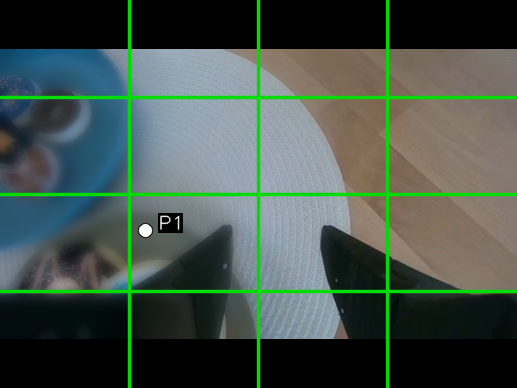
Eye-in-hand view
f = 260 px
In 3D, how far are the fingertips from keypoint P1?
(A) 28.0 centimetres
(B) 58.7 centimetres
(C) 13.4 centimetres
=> (C)
